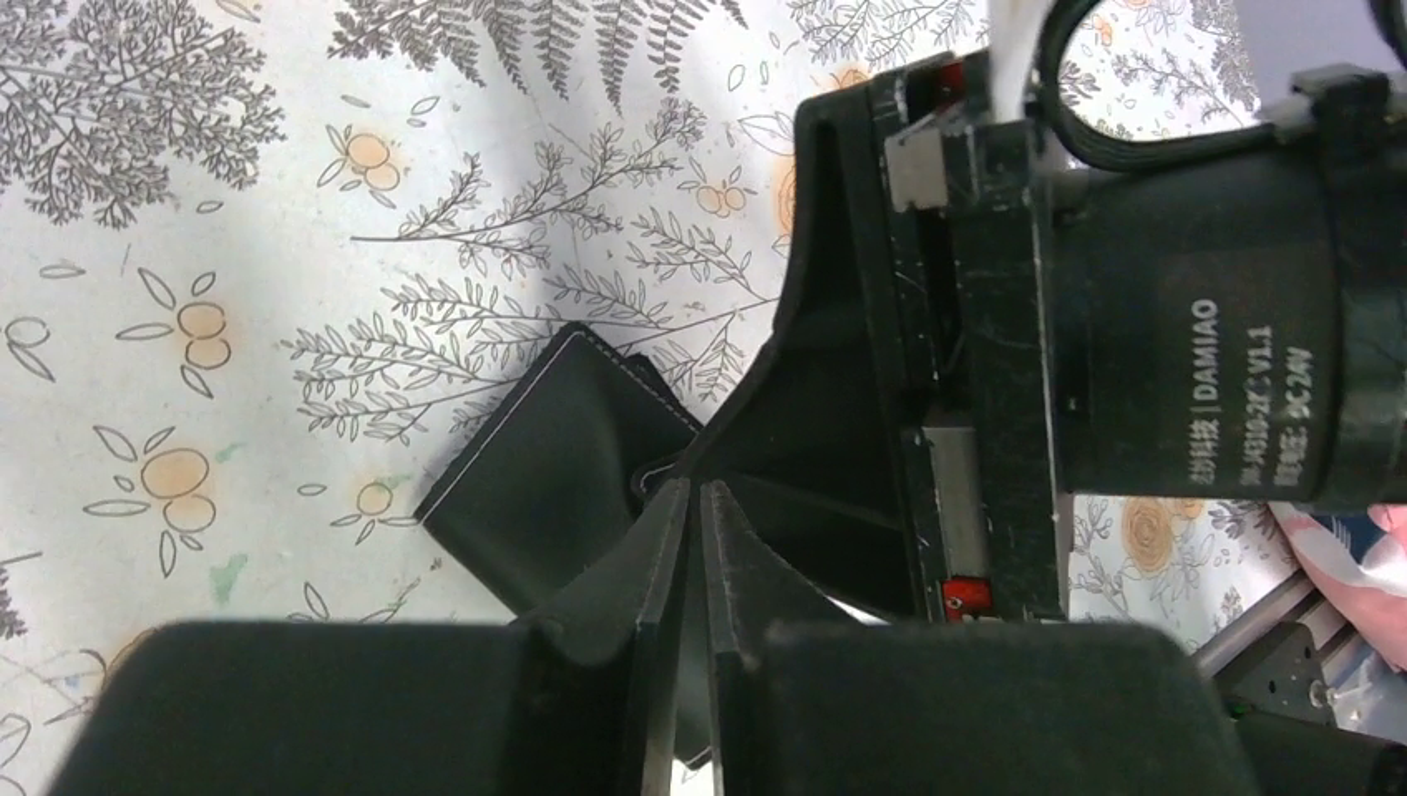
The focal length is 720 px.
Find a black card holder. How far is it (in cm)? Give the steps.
Position in the image: (530, 506)
Edge pixels: (475, 575), (648, 362)
Size in the image = √((648 − 475)² + (575 − 362)²) = 274 px
True size ≈ 7.8 cm
Depth = focal length × true size / size in the image = 720 × 7.8 / 274 = 20.5 cm
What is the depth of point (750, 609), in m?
0.08
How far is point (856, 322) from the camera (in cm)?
12.5
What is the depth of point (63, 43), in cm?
16.4
